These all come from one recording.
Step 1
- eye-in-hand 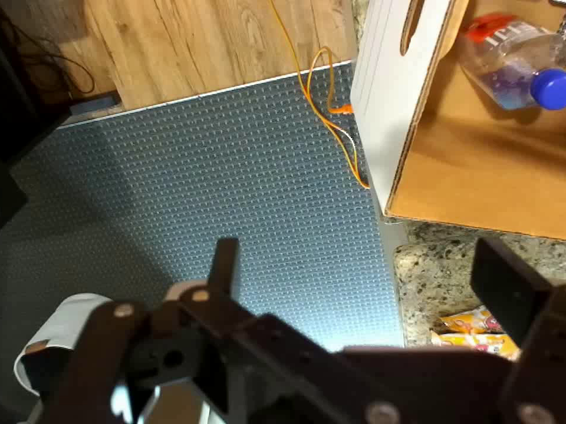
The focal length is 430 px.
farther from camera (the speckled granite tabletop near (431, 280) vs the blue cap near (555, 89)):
speckled granite tabletop
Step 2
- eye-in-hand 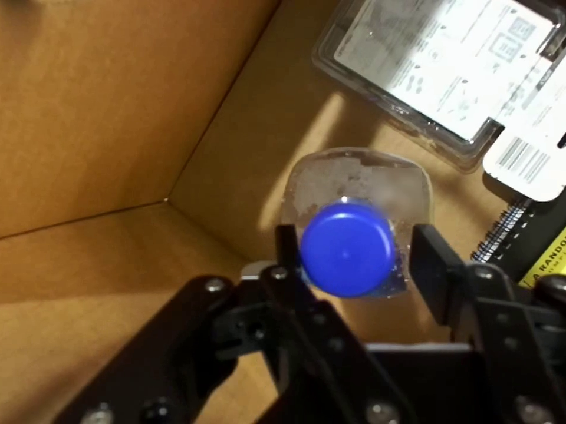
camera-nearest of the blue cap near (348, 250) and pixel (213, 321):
pixel (213, 321)
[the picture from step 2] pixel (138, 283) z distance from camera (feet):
0.7
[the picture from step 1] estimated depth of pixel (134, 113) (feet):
4.3
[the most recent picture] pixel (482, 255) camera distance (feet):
0.9
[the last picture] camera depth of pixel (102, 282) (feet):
0.6
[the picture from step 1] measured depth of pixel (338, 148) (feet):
4.5
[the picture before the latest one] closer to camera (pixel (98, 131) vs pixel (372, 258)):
pixel (98, 131)
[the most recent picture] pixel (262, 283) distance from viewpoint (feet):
0.4
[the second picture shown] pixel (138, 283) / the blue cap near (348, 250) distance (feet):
0.4
